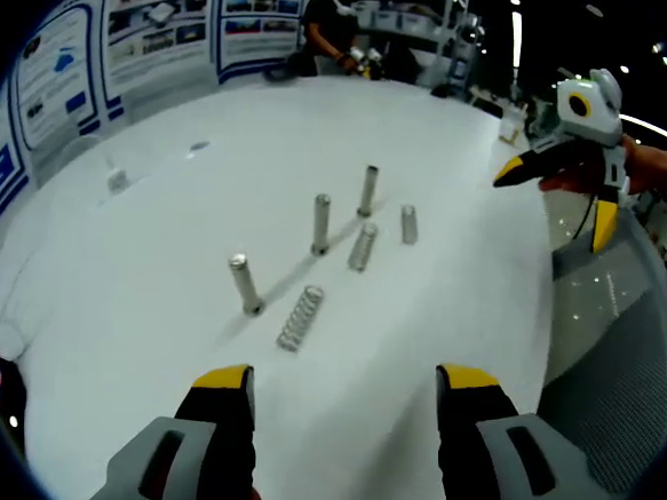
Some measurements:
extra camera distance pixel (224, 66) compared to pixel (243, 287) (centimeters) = 139
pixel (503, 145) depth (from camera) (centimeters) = 62
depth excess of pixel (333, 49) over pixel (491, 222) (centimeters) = 73
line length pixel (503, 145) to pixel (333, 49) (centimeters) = 103
